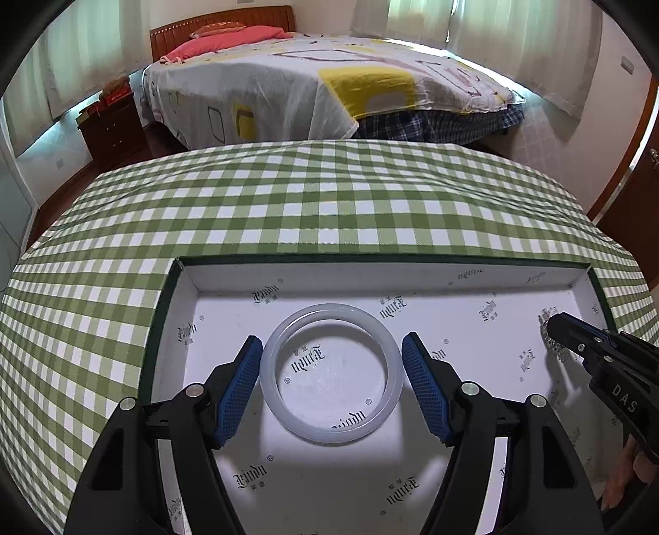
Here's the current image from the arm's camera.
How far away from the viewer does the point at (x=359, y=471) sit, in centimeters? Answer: It's 9.8 centimeters away.
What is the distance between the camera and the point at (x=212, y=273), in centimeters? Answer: Roughly 13.3 centimeters.
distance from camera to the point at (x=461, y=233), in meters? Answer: 0.184 meters or so.
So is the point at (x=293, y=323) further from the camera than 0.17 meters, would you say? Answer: no
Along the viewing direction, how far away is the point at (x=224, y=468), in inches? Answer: Roughly 3.7 inches from the viewpoint.
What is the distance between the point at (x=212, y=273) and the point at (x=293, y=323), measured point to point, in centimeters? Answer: It's about 5.5 centimeters.
